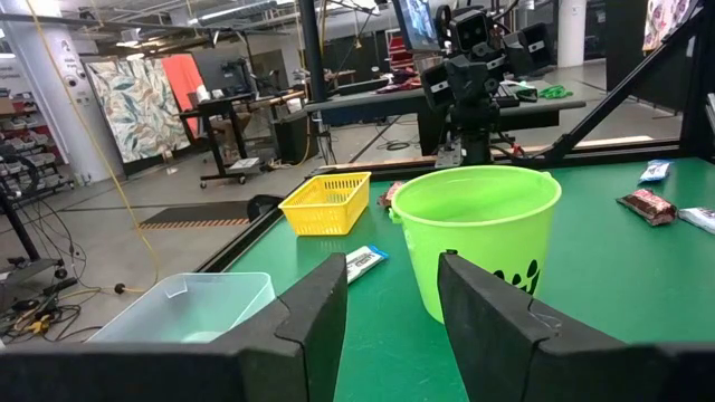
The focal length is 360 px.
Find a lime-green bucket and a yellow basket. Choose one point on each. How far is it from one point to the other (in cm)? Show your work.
Lime-green bucket: pixel (475, 210), depth ≈ 40.0 cm
Yellow basket: pixel (324, 207), depth ≈ 53.2 cm
Difference in the image plane ≈ 18.0 cm
Depth difference = 53.2 - 40.0 = 13.2 cm
Total distance = √(difference in the image plane² + depth difference²) = √(18.0² + 13.2²) = 22.3 cm
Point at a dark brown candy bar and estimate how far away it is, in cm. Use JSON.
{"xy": [644, 202], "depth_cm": 45.4}
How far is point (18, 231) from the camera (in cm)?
268.5
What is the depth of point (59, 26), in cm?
466.5
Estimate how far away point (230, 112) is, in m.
4.36
